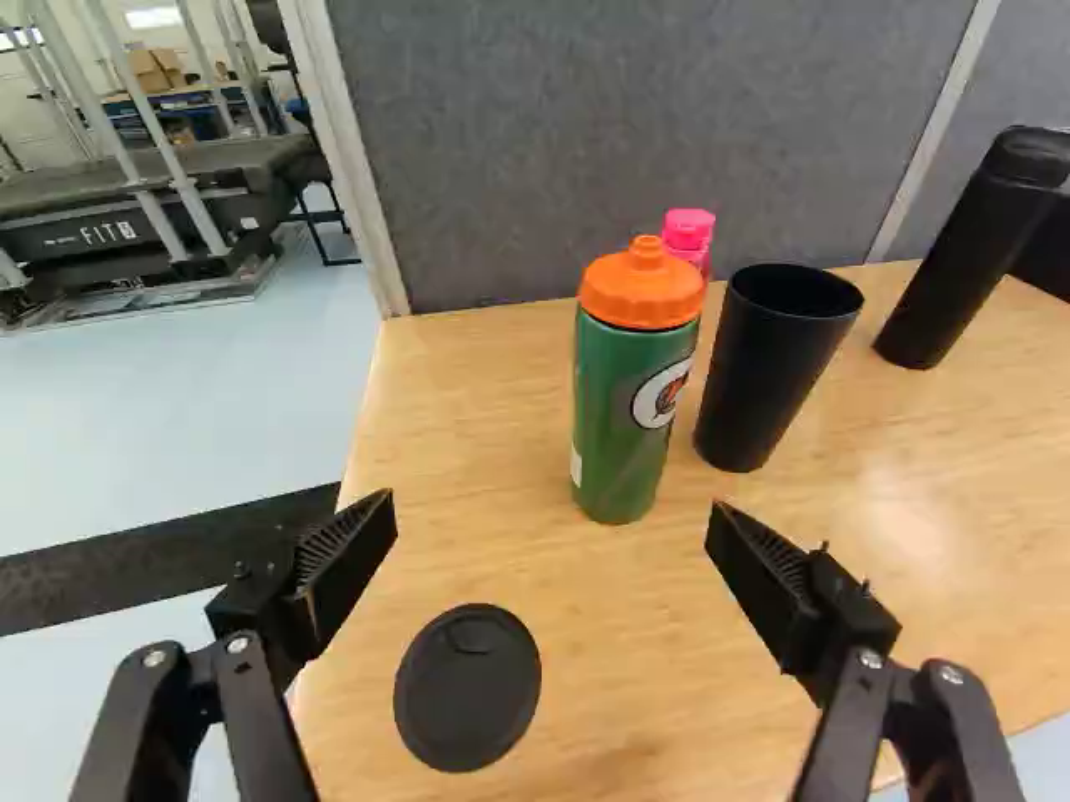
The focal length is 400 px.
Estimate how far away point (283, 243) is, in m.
2.918
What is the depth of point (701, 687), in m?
0.249
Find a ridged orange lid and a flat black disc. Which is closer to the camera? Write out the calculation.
Ridged orange lid: at (644, 286), depth ≈ 20.7 cm
Flat black disc: at (470, 687), depth ≈ 25.1 cm
Depths: 20.7 < 25.1
Closer to the camera: ridged orange lid
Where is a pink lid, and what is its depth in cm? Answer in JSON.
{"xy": [691, 233], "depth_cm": 38.1}
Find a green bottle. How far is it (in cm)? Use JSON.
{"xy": [619, 426], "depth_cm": 25.6}
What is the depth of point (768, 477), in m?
0.369
